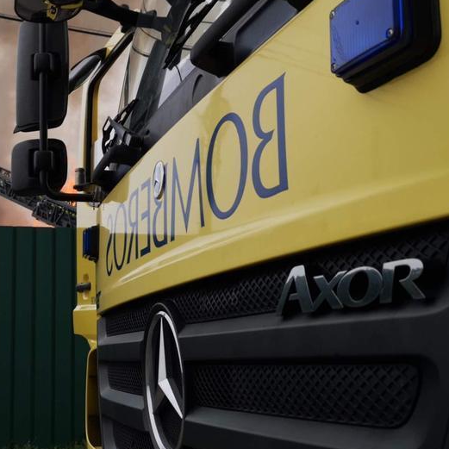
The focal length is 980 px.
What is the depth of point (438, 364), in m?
1.821
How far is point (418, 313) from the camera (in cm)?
185.4
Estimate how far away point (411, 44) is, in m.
1.844
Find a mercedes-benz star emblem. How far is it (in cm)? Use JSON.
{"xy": [164, 385], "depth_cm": 266.8}
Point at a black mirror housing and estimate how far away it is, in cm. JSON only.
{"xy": [29, 67], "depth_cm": 338.9}
